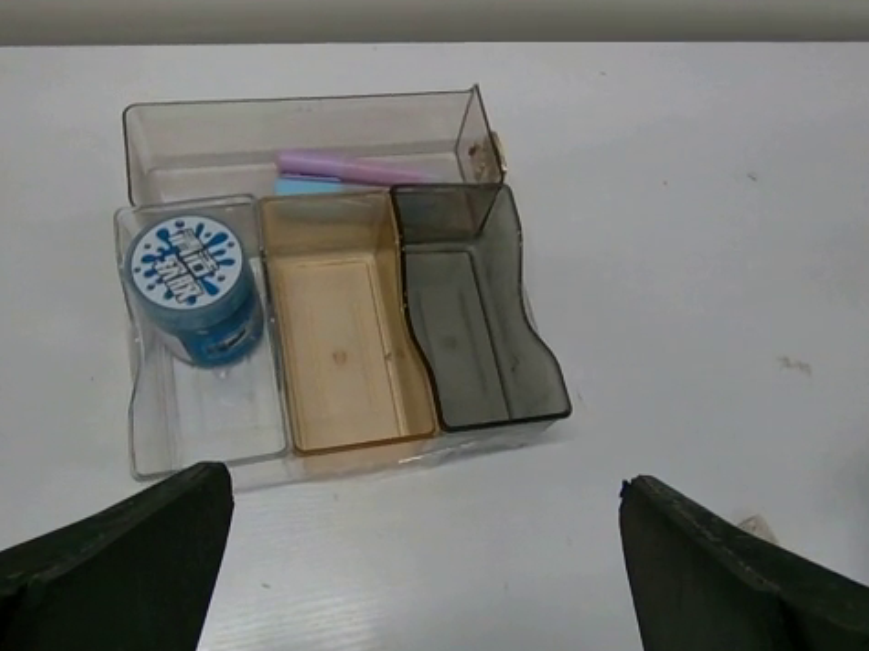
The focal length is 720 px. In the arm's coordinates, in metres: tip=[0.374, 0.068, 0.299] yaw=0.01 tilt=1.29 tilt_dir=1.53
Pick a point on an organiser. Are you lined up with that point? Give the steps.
Organiser: pixel (229, 130)
Going straight down, the gripper lands at: (350, 624)
Gap right in the image ≈ -0.100 m
Gap up in the image ≈ 0.305 m
Image right, in the arm's axes = (cos(yaw), sin(yaw)) = (cos(0.01), sin(0.01)) = (1.000, 0.010)
Image up, in the arm's axes = (-sin(yaw), cos(yaw)) = (-0.010, 1.000)
Move = gap right × image right + gap up × image up = -0.100 × (1.000, 0.010) + 0.305 × (-0.010, 1.000) = (-0.103, 0.304) m
Goal = tip + move = (0.374, 0.068) + (-0.103, 0.304) = (0.271, 0.372) m
Length of the move = √((-0.103)² + 0.304²) = 0.321 m
Lined up (within 0.02 m)? 0.321 ≥ 0.02, so no
